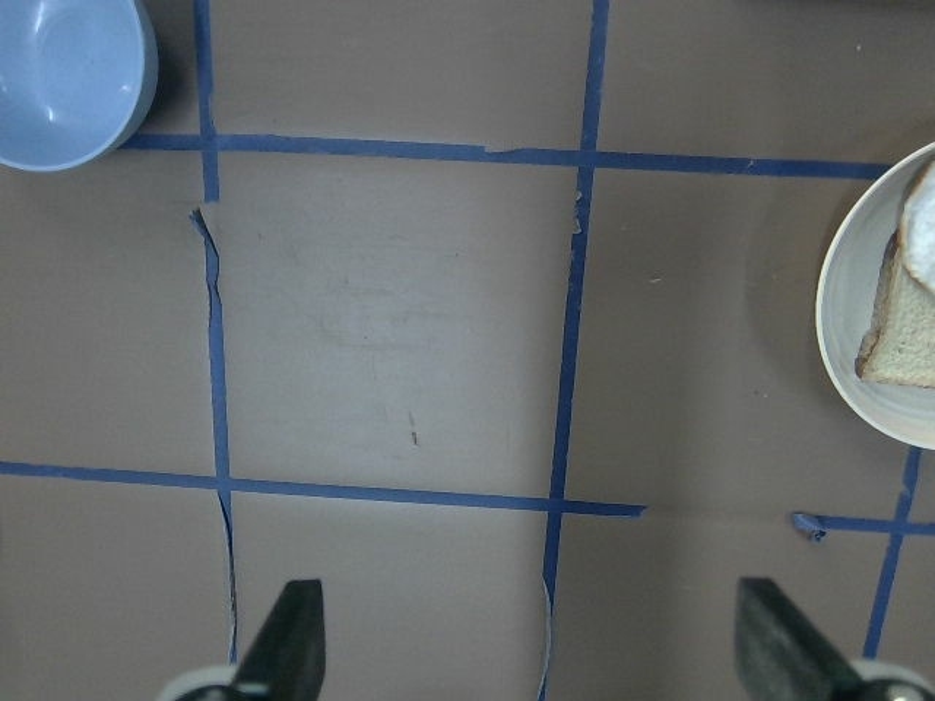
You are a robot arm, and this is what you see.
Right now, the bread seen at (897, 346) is 0.369 m from the gripper tips.
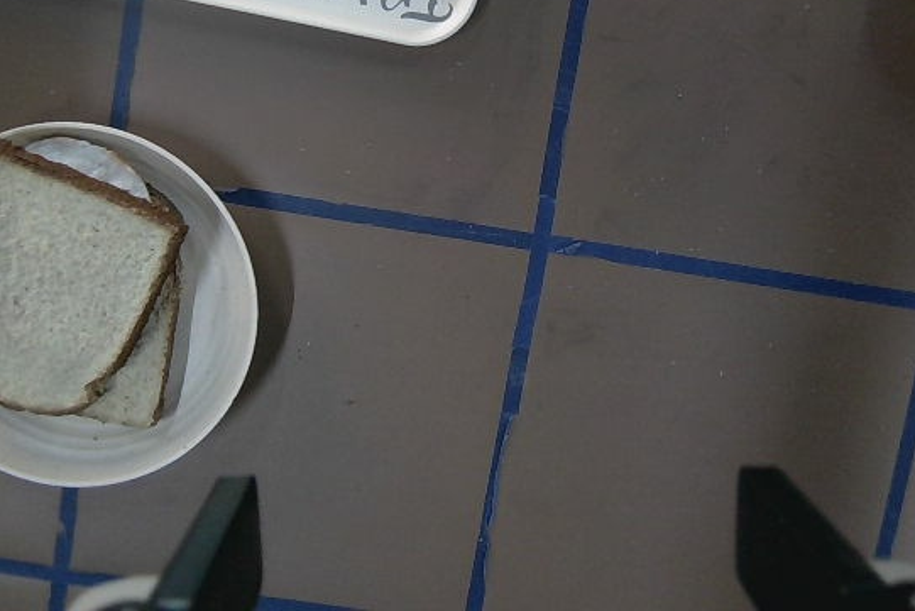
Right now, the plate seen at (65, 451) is 0.367 m from the gripper tips.
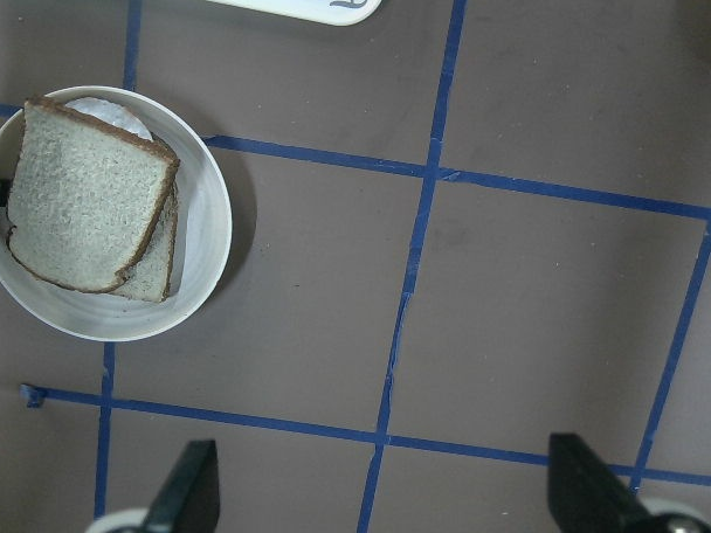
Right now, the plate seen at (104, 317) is 0.357 m from the gripper tips.
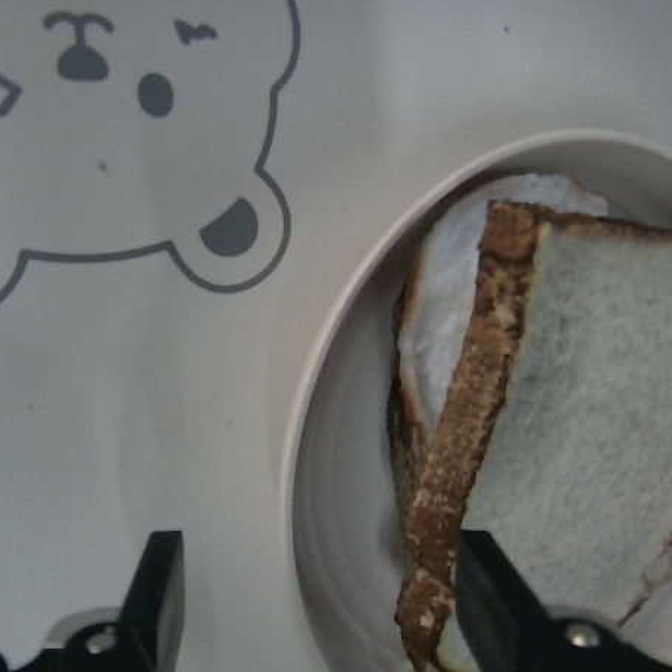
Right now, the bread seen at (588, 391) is 0.088 m from the gripper tips.
